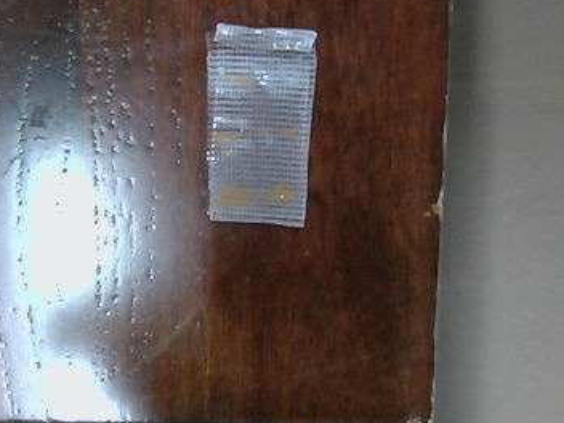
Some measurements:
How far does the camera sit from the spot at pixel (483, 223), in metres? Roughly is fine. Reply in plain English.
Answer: The spot at pixel (483, 223) is at a depth of 0.45 m.
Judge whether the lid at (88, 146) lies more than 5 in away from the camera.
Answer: yep
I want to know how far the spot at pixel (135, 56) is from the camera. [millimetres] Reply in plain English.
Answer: The camera sees the spot at pixel (135, 56) at a depth of 230 mm.
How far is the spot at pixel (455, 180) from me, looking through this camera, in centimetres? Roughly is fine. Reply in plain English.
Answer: The range from the camera to the spot at pixel (455, 180) is 44 cm.
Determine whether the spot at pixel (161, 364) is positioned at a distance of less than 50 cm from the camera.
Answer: yep
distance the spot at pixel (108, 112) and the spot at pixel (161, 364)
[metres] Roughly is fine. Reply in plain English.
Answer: In the real scene, the spot at pixel (108, 112) and the spot at pixel (161, 364) are separated by 0.08 m, point to point.
